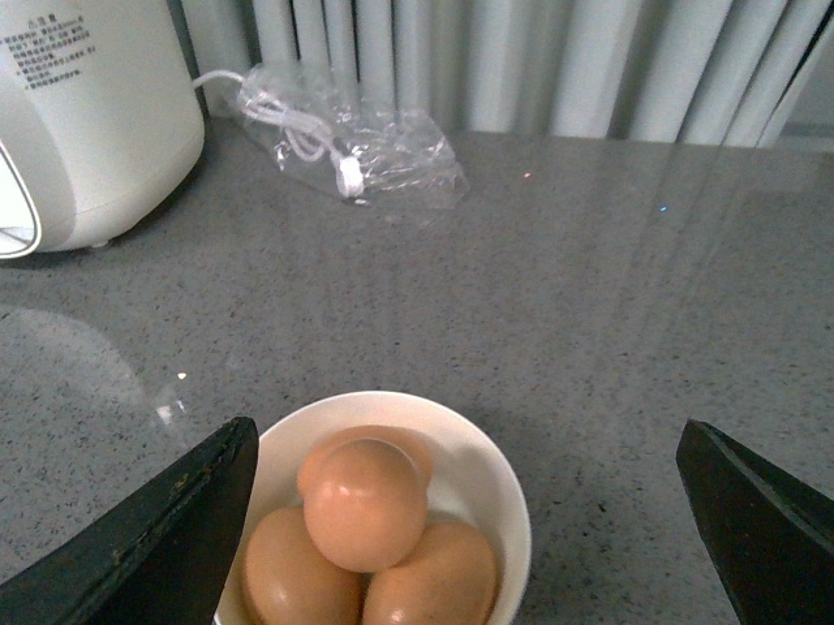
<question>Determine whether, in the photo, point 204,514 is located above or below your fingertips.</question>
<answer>below</answer>
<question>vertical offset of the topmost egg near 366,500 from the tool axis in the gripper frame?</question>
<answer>down 62mm</answer>
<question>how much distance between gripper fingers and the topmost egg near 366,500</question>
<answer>about 77mm</answer>
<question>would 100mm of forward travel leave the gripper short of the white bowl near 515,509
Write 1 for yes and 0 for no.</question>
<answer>0</answer>
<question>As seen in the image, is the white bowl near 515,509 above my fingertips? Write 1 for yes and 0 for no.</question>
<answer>0</answer>
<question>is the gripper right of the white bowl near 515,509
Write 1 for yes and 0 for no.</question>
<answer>0</answer>
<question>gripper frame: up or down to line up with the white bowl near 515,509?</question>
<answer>down</answer>
